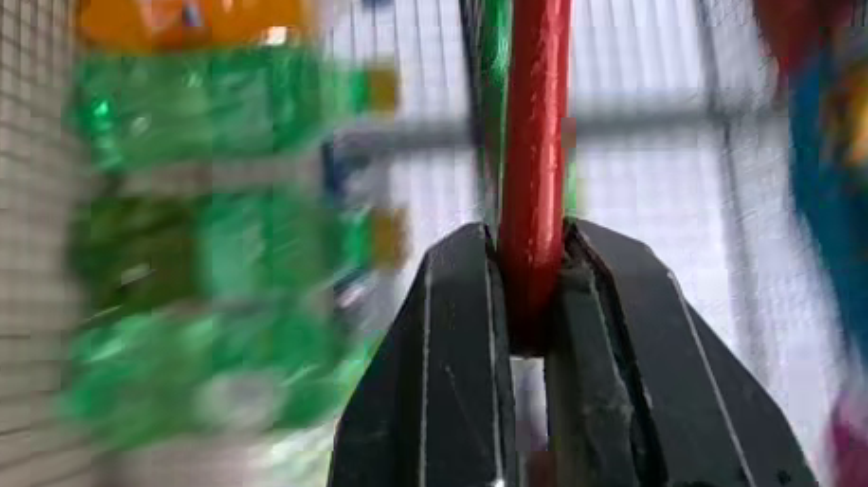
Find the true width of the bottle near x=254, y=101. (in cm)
5.9 cm.
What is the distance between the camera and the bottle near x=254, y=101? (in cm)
37.6 cm.
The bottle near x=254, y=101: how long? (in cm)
16.9 cm.
